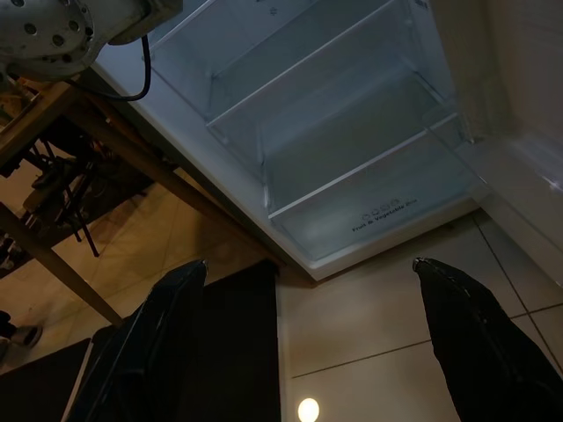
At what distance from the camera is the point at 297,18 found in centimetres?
83.1

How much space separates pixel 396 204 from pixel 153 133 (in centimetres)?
51.6

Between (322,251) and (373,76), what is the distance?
436 mm

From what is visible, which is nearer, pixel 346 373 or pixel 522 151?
pixel 522 151

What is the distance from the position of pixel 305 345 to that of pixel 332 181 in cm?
41.0

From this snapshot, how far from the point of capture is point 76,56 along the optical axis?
220 millimetres

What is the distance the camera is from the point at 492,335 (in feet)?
0.236

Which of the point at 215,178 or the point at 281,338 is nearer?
the point at 215,178

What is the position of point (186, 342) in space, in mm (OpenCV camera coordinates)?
(-24, 34, 86)

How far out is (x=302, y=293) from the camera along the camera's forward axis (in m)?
0.948

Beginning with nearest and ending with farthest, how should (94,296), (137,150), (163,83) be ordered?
(163,83) → (137,150) → (94,296)

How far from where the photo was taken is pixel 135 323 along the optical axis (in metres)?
0.076

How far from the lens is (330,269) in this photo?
2.880 ft

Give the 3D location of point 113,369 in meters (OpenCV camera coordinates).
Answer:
(-0.032, 0.031, 0.066)

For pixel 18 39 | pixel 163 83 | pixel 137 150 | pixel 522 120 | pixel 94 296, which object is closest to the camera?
pixel 18 39

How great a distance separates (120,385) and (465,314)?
0.241ft

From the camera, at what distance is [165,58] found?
28.53 inches

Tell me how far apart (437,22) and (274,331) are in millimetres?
769

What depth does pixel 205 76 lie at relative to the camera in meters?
0.870

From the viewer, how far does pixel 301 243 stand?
0.865 metres

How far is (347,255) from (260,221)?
229 millimetres

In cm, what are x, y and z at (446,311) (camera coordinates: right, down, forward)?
(4.1, 2.7, 9.0)

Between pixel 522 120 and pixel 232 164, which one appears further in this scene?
pixel 232 164
